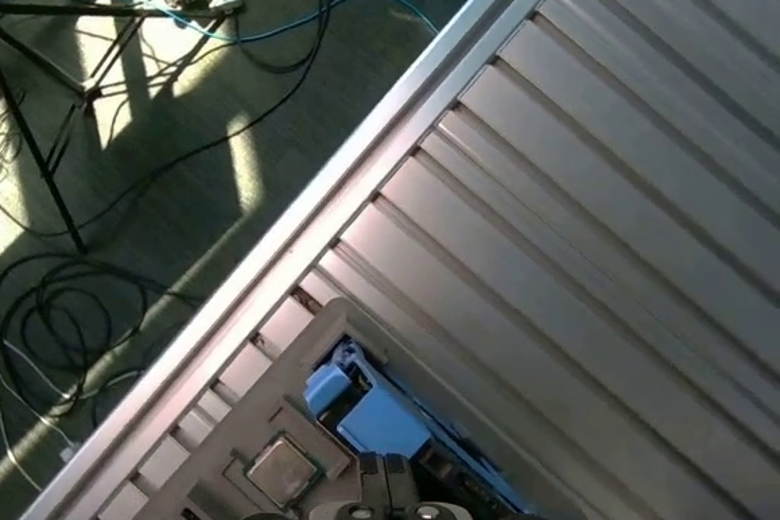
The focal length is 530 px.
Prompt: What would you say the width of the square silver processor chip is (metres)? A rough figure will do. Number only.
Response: 0.03

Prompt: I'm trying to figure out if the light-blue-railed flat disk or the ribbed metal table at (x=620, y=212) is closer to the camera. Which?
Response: light-blue-railed flat disk

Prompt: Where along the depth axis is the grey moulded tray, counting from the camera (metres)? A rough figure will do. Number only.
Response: 0.33

